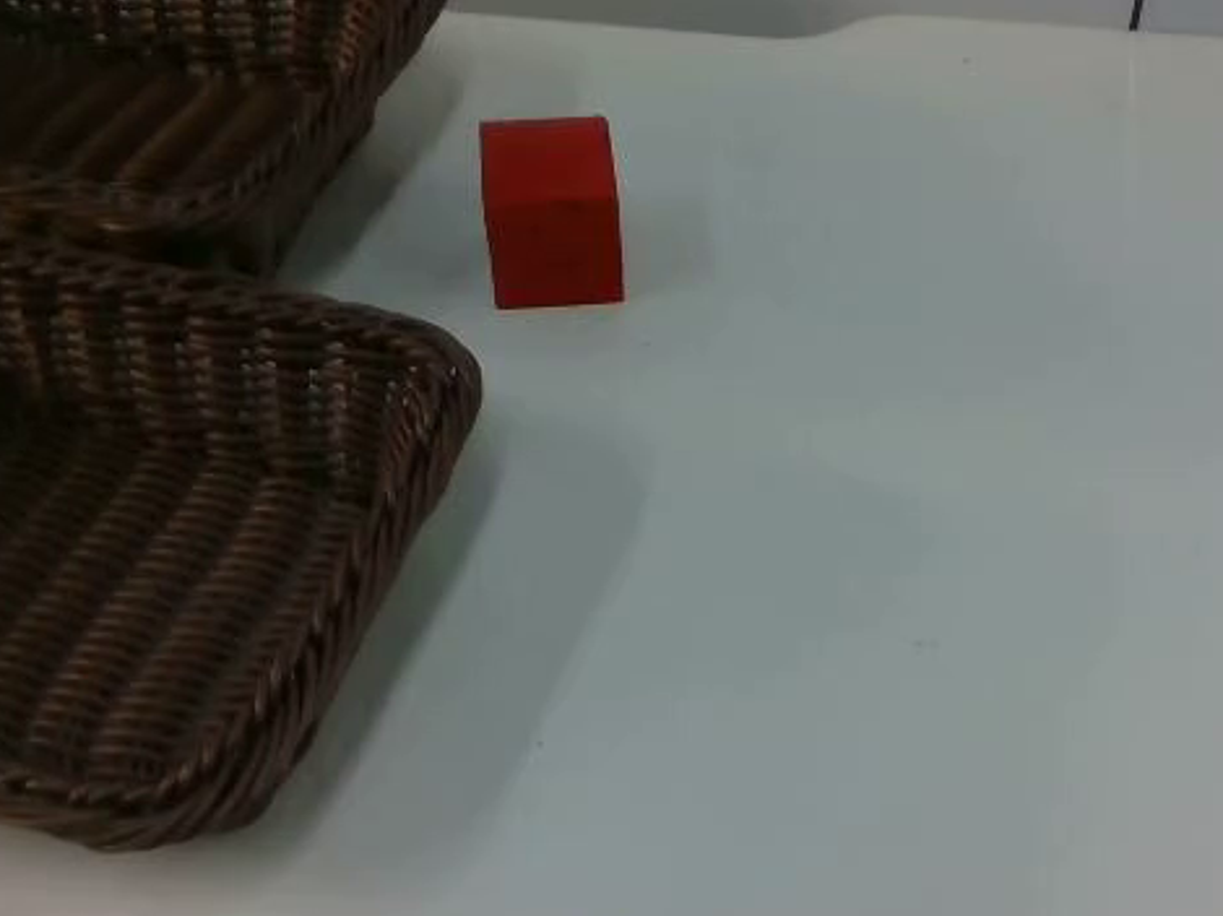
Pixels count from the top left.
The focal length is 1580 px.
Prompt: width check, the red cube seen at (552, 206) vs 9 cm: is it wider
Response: no

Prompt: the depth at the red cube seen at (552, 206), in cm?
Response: Close to 56.2 cm.

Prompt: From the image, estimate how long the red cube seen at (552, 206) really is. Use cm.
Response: 6.7 cm or so.

